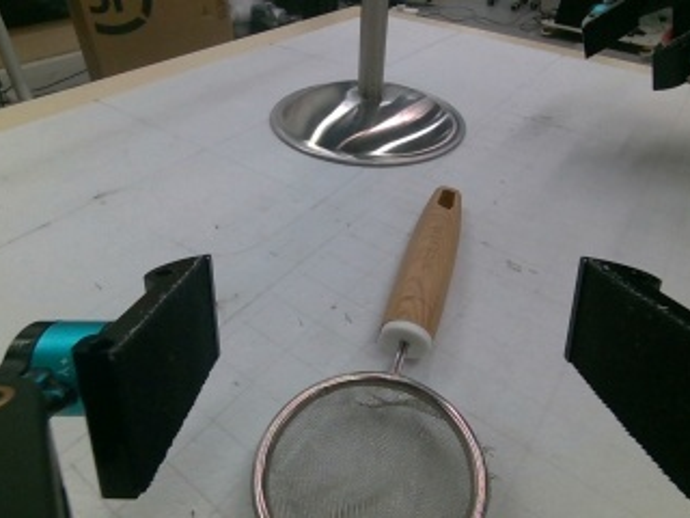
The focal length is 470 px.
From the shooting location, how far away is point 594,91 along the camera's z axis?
43.4 cm

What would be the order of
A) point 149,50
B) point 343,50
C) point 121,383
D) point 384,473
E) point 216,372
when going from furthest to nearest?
1. point 149,50
2. point 343,50
3. point 216,372
4. point 384,473
5. point 121,383

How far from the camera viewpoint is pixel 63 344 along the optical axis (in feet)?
0.248

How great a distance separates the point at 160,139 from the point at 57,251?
125 millimetres

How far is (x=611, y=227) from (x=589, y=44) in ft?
0.418

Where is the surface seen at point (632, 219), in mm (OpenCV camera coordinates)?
(171, -24, 275)

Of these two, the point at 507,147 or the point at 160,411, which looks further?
the point at 507,147

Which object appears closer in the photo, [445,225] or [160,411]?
[160,411]

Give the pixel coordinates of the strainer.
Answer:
[402,350]

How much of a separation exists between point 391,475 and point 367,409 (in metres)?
0.026

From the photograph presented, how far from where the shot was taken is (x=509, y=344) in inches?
7.84

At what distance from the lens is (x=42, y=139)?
32.1 centimetres

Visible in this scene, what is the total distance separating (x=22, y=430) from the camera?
53 millimetres

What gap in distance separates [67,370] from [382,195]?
226 millimetres

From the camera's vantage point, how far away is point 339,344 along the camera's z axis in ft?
0.642

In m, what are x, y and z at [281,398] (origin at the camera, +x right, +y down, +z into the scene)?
(-0.024, 0.052, 0.175)

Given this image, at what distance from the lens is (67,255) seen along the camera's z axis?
23.1 cm

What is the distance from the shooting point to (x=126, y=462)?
69 mm
